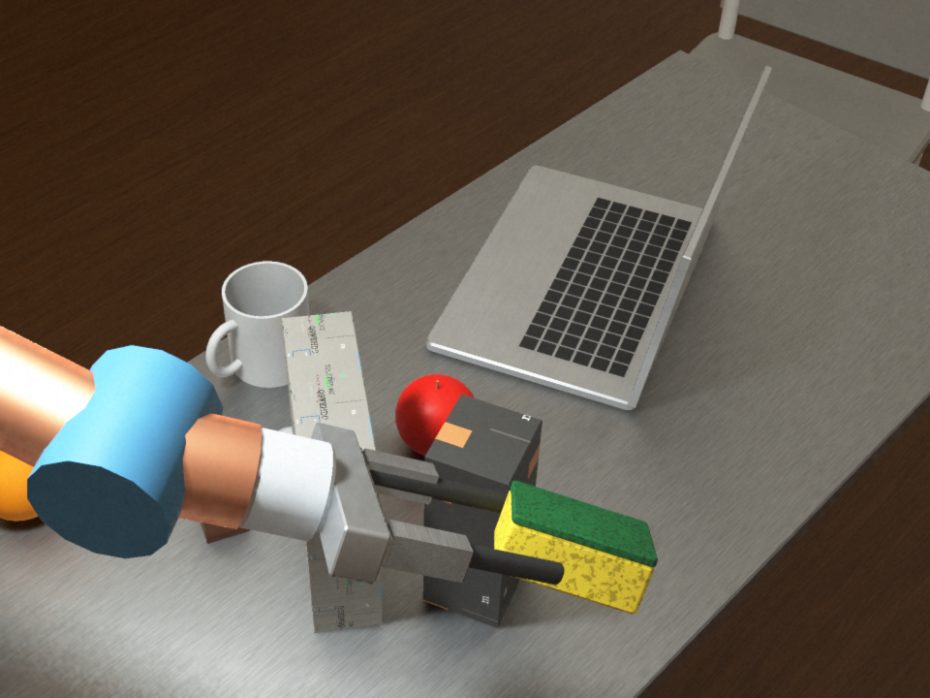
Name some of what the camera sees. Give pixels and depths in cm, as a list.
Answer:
- laptop (581, 281): 142.4 cm

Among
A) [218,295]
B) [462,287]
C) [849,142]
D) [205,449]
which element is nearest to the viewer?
[205,449]

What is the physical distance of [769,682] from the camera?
6.513 ft

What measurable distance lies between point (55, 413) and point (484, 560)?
25.9 centimetres

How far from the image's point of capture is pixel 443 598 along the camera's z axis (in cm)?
113.0

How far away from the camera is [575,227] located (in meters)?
1.490

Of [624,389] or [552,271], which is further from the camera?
[552,271]

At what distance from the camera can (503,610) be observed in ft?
3.699

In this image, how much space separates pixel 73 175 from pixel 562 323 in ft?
5.666

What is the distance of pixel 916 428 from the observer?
2357 millimetres

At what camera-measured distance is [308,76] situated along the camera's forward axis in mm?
3089

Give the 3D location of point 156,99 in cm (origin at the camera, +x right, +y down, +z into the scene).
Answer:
(-69.4, -56.1, 300.5)

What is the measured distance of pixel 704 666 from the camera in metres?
2.001

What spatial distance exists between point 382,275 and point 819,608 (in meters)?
1.027

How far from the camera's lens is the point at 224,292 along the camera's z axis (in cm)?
127.7

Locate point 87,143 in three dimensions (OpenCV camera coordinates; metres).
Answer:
(-0.814, -0.442, 2.879)

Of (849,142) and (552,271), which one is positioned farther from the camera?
(849,142)

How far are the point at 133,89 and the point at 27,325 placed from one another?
2.549 feet
